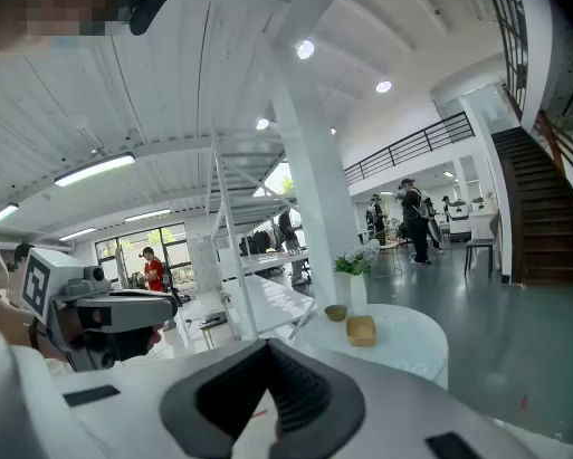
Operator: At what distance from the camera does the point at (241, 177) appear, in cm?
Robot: Roughly 163.2 centimeters.
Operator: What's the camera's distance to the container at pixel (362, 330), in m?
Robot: The camera is 0.619 meters from the container at pixel (362, 330).
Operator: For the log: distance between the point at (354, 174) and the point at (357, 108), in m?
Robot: Around 2.508 meters, point to point.
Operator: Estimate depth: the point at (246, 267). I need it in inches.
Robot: 36.6 inches, roughly.
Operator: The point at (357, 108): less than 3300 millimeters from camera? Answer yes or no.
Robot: No.
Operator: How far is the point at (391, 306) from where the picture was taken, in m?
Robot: The camera is 0.743 meters from the point at (391, 306).
